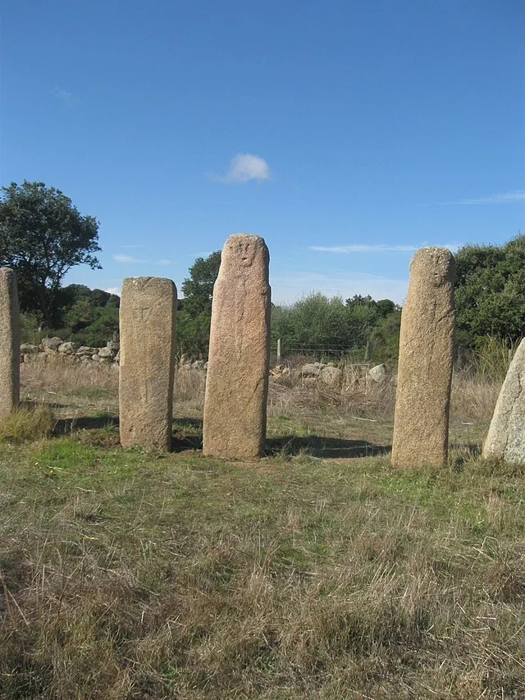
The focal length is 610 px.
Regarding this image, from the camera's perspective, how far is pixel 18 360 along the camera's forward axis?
7.72 metres

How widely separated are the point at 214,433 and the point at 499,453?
3.08 metres

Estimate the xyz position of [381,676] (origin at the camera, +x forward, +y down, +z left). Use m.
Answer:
(2.73, 1.46, -0.53)

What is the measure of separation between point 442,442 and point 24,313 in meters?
21.4

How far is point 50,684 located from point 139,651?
0.40 metres

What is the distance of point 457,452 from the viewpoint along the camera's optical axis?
22.0 feet

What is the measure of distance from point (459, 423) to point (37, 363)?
9450 mm

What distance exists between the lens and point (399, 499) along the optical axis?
537cm

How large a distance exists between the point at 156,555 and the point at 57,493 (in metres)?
1.74

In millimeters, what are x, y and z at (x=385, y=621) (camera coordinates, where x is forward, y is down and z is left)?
(3041, 1354, -612)

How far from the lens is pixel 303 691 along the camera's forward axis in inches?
103

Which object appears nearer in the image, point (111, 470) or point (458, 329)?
point (111, 470)

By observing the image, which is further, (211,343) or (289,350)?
(289,350)

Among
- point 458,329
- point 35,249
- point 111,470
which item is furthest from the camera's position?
point 35,249

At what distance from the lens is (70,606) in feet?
9.83

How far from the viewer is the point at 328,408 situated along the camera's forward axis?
11.2 metres

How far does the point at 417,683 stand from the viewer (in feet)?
8.78

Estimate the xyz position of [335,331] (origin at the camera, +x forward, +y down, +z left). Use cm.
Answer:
(2273, -67, -274)

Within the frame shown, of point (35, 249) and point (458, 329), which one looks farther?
point (35, 249)

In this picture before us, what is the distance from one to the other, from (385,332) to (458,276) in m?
4.22

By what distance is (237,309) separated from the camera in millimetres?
6641

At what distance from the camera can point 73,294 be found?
2519 centimetres

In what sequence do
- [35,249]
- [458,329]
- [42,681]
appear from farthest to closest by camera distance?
[35,249] > [458,329] > [42,681]
